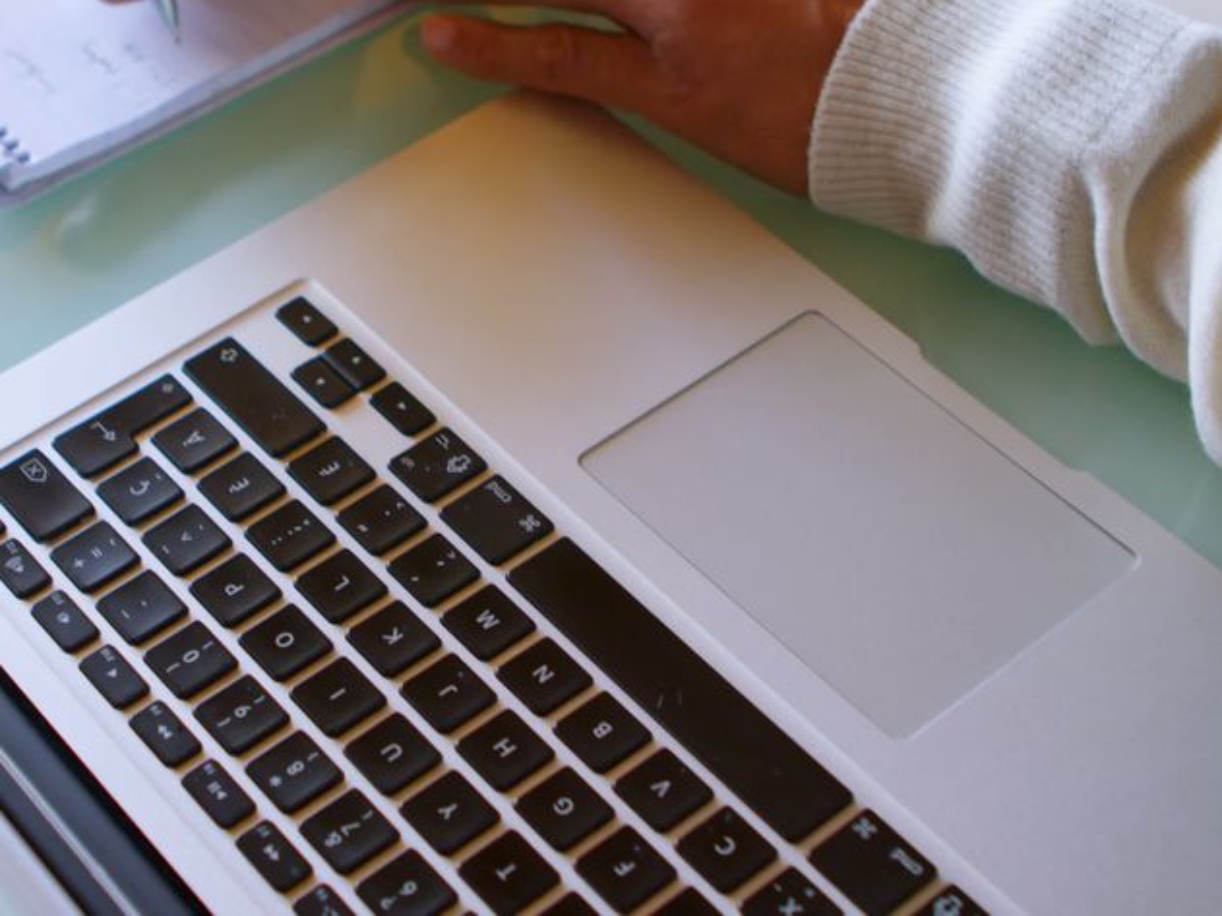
How long is the black key at x=680, y=690?

92 millimetres

Estimate the distance that separates the black key at x=680, y=690 and the ribbed cuff at x=984, y=111.

173 millimetres

